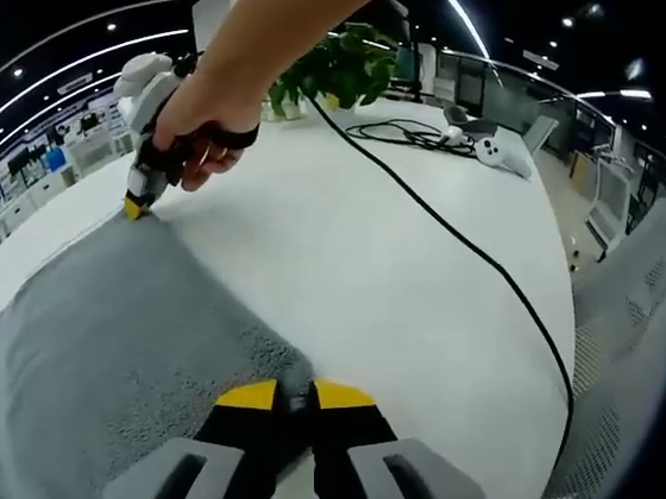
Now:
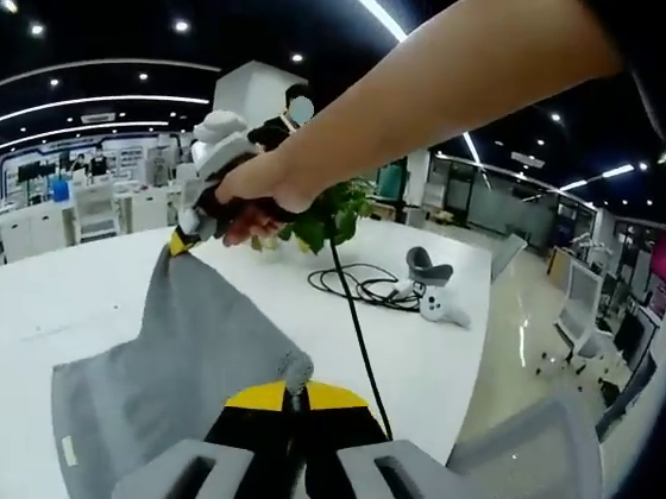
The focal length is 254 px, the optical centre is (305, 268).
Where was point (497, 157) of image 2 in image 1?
[508, 54]
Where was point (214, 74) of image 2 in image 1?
[188, 1]
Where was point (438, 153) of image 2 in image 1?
[444, 49]
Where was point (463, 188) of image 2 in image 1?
[475, 83]
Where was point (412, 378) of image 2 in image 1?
[500, 209]
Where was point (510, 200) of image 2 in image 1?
[525, 99]
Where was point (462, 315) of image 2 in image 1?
[521, 163]
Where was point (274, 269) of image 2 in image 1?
[301, 133]
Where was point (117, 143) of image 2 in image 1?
[102, 100]
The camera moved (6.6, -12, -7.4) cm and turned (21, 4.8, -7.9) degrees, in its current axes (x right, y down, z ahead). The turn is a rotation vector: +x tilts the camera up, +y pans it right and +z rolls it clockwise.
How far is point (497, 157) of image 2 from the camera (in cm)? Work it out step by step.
Same point in image 1: (508, 54)
Lens distortion: too large to triangulate
Depth ≈ 442.1 cm
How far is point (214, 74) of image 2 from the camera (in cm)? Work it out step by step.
Same point in image 1: (188, 1)
Lens distortion: too large to triangulate
Depth ≈ 325.0 cm
